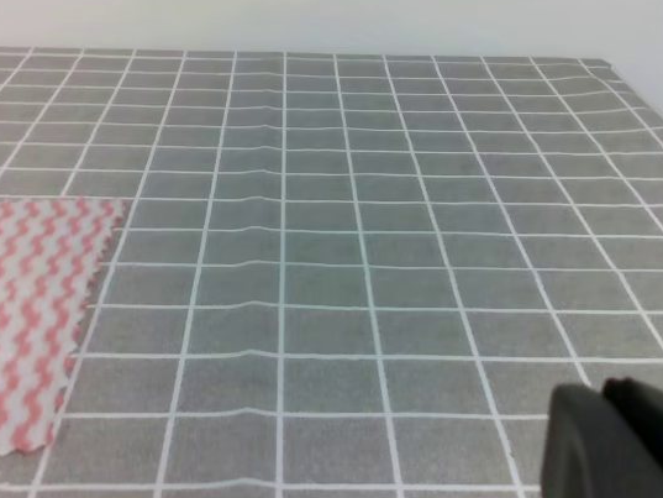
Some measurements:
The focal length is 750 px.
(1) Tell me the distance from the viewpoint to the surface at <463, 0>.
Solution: 752 millimeters
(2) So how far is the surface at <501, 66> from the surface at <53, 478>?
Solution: 608 millimeters
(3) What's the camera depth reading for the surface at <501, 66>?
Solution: 766 millimeters
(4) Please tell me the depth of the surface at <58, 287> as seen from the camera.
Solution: 417 millimeters
